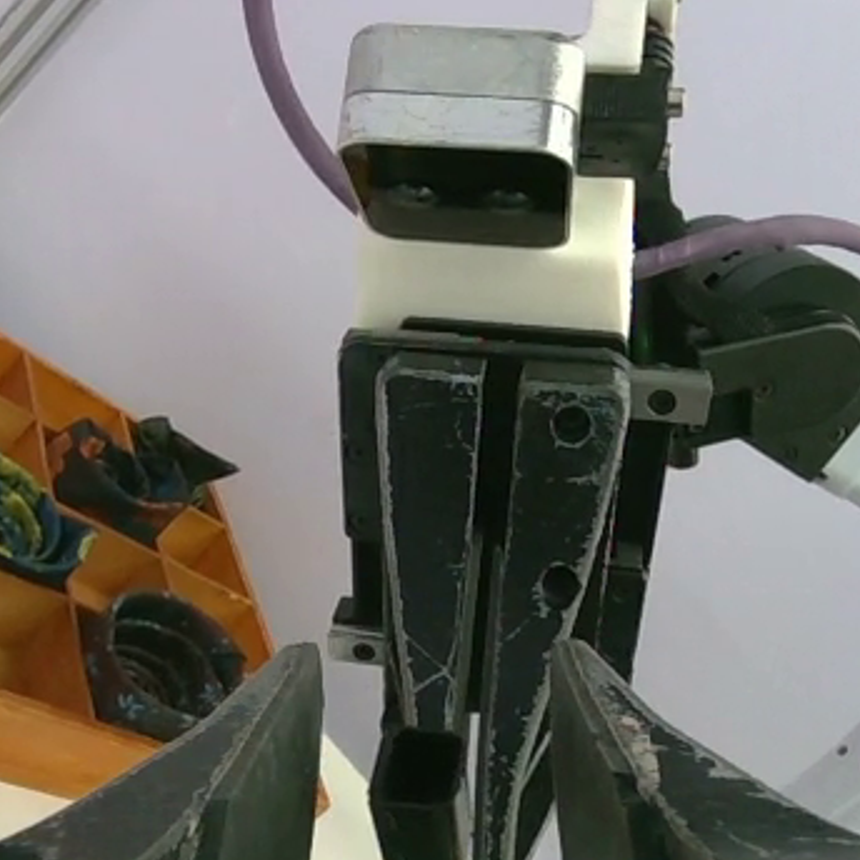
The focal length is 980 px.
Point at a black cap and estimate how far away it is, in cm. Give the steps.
Location: (421, 801)
Opposite edges: (370, 809), (455, 811)
Size in the image = sqrt((455 - 370)**2 + (811 - 809)**2) = 85 px
True size ~ 1.2 cm
Depth = focal length * true size / size in the image = 980 * 1.2 / 85 = 13.8 cm
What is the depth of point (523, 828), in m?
0.21
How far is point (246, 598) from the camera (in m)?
0.68
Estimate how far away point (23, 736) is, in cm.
43.8
